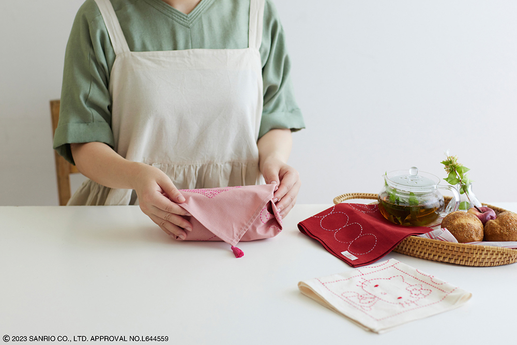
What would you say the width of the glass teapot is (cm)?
16
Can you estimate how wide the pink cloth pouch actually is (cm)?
18
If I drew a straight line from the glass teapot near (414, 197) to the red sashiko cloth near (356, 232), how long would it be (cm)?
13
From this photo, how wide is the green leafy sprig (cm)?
5
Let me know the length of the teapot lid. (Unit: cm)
11
